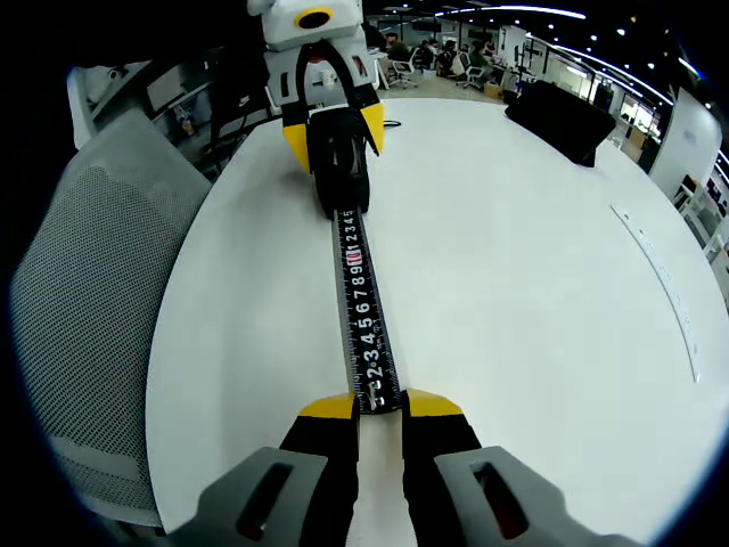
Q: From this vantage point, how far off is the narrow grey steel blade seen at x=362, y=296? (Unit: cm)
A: roughly 15.0 centimetres
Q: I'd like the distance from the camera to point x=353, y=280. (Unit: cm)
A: roughly 15.7 centimetres
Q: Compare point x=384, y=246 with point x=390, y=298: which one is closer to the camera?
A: point x=390, y=298
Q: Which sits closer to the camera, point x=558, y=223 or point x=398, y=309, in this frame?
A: point x=398, y=309
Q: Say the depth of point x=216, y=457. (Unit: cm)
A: roughly 9.9 centimetres
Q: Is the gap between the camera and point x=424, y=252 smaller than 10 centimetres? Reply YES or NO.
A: NO
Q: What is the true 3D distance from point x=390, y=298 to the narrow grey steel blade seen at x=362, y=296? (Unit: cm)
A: roughly 2.0 centimetres
